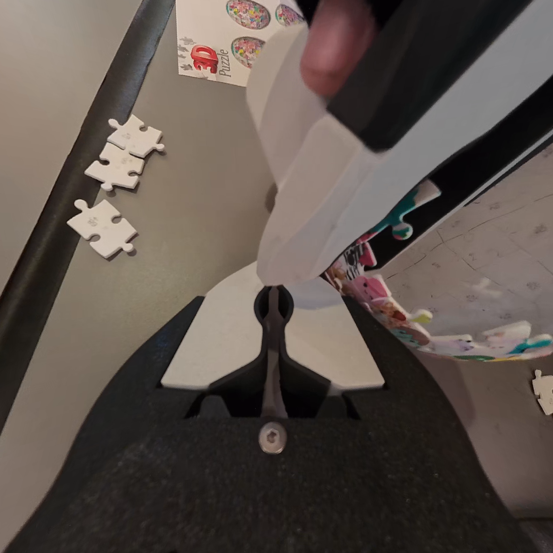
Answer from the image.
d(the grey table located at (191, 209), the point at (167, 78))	4.8 inches.
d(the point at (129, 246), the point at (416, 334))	6.2 inches.
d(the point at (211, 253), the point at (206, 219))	1.0 inches.
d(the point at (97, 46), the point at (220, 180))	5.6 inches.
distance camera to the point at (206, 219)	6.4 inches.
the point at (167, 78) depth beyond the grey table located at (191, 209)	1.1 inches.
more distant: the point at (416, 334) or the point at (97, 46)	The point at (97, 46).
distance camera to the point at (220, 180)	6.8 inches.
